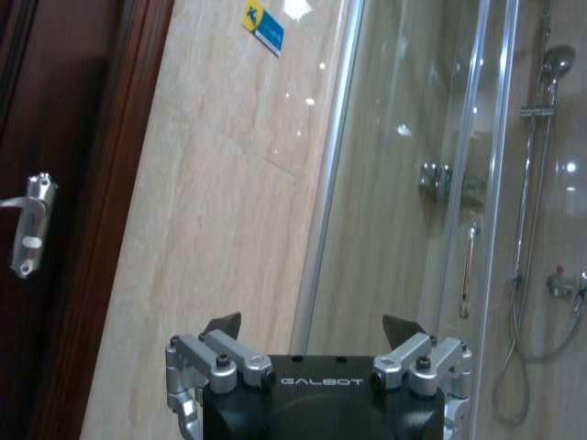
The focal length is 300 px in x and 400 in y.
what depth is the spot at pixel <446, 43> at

The depth is 29.4 in.

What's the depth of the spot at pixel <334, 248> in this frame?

It's roughly 34.3 in from the lens.

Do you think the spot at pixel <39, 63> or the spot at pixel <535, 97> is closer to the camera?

The spot at pixel <39, 63> is the nearer one.

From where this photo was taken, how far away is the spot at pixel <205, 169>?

It's about 26.4 in away.

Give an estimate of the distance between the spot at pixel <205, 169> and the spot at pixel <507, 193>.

I'd say 48.0 in.

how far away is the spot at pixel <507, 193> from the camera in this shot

About 48.5 in from the camera.

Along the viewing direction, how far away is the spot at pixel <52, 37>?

Estimated at 21.8 in.

